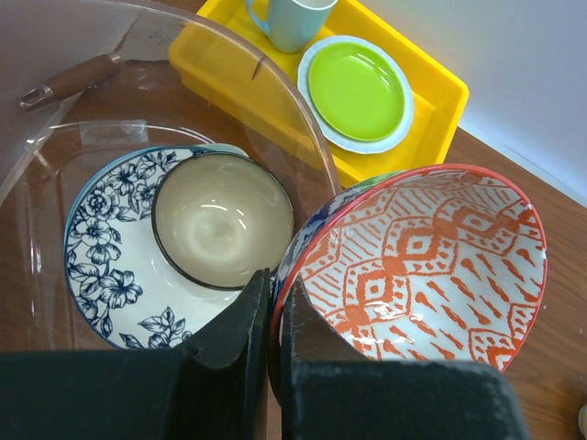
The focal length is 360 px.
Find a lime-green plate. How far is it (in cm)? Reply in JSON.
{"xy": [355, 87], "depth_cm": 50.7}
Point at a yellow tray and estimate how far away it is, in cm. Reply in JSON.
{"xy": [441, 93], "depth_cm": 56.0}
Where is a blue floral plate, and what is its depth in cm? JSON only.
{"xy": [133, 298], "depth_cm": 32.9}
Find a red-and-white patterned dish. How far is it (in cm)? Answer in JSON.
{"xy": [426, 269], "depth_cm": 17.0}
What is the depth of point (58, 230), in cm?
38.7
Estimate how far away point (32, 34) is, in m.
0.337
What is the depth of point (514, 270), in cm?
15.1
